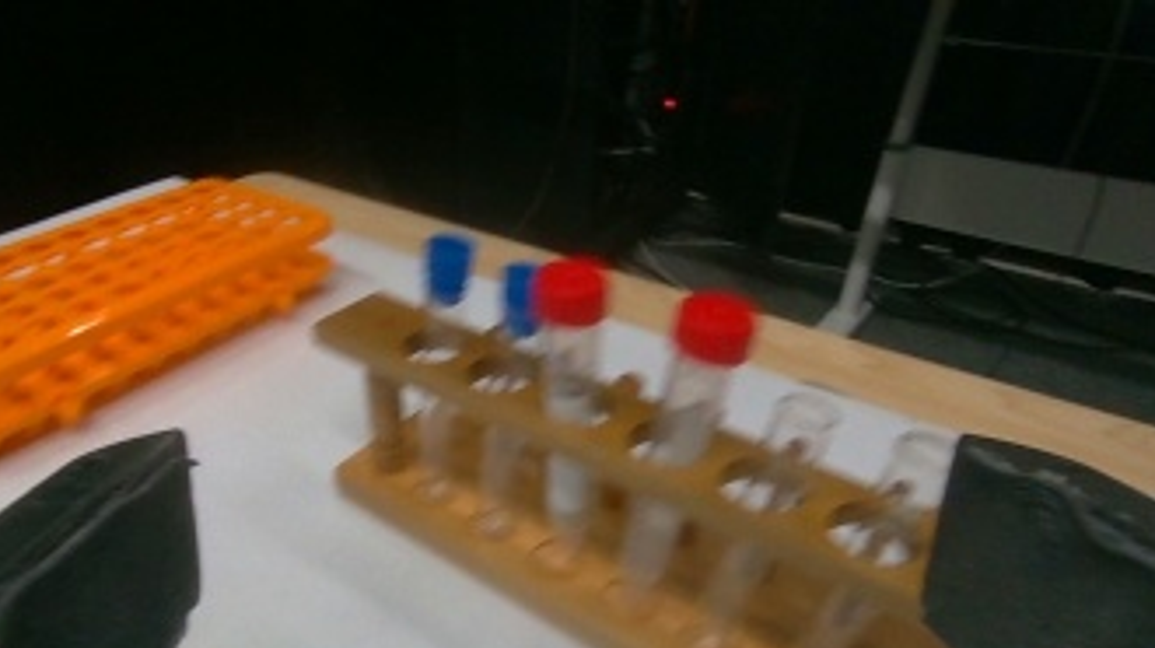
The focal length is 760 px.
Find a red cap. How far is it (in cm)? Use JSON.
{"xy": [715, 316], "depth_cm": 18.9}
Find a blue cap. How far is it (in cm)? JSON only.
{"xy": [449, 250], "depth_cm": 23.9}
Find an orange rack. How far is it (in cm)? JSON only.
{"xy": [12, 338], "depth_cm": 34.9}
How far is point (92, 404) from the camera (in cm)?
38.6
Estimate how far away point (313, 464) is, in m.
0.349
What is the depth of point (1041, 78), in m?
1.499
